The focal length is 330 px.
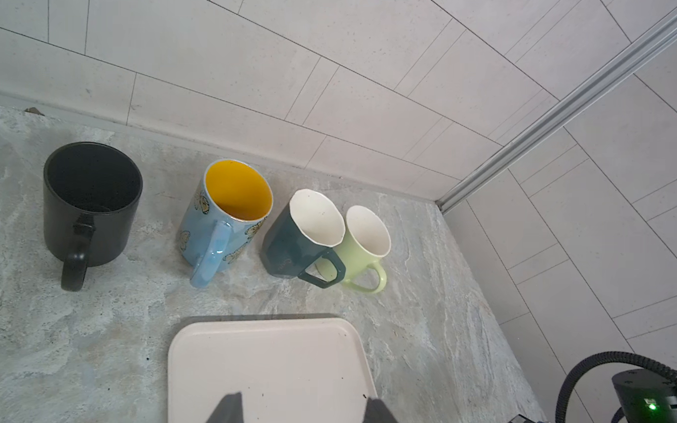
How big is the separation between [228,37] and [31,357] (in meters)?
0.405

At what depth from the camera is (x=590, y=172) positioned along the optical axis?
75.3cm

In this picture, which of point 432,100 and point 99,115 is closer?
point 99,115

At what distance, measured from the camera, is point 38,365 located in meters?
0.261

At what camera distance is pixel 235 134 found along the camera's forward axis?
1.868ft

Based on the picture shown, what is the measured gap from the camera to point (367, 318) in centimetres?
53.9

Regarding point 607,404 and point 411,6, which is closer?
point 411,6

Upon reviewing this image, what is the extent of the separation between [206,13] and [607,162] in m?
0.790

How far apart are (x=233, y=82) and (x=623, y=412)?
594 millimetres

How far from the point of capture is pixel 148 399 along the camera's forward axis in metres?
0.299

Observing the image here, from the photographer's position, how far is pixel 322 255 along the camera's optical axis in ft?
1.382

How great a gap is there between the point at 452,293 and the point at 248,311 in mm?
472

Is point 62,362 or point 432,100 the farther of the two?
point 432,100

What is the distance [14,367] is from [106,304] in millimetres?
84

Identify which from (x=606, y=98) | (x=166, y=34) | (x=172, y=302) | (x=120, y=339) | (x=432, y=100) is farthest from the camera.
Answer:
(x=606, y=98)

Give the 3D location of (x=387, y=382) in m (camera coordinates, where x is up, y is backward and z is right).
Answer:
(-0.236, -0.491, 0.069)

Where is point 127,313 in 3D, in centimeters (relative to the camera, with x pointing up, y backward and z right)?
(-10.2, -32.6, -22.6)

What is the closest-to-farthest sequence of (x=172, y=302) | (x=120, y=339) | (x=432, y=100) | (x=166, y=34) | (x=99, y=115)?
(x=120, y=339)
(x=172, y=302)
(x=166, y=34)
(x=99, y=115)
(x=432, y=100)

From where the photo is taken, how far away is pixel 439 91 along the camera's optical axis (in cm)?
65.2

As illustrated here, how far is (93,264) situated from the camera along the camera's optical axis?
12.77 inches

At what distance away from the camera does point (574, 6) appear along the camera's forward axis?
0.594m

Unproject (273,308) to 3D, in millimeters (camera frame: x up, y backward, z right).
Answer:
(-125, -441, -92)

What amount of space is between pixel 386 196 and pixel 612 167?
1.446ft
